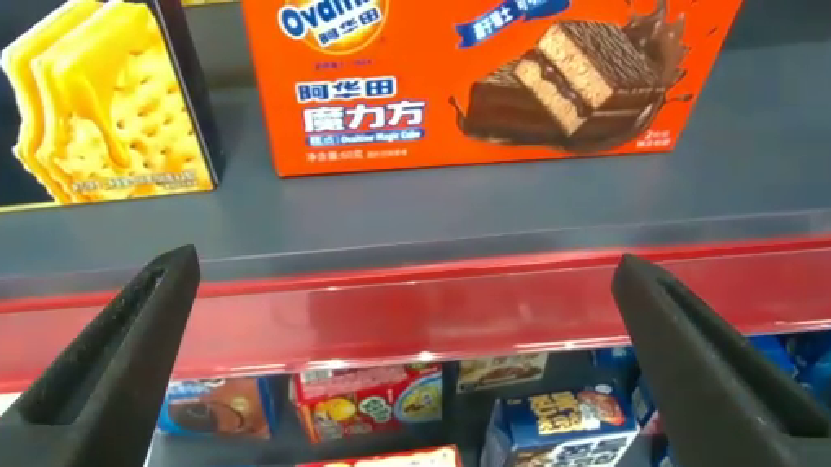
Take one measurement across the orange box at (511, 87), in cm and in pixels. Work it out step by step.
True size ~ 16.9 cm
Edges: (259, 87), (699, 87)
Apparent size = 699 - 259 = 440 px
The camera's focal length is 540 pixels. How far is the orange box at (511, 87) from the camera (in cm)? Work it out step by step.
Depth = focal length * true size / apparent size = 540 * 16.9 / 440 = 20.7 cm
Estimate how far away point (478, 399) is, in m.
0.556
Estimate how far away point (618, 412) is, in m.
0.408
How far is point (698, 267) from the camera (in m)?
0.199
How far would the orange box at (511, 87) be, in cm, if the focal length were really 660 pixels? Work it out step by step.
Depth = focal length * true size / apparent size = 660 * 16.9 / 440 = 25.3 cm
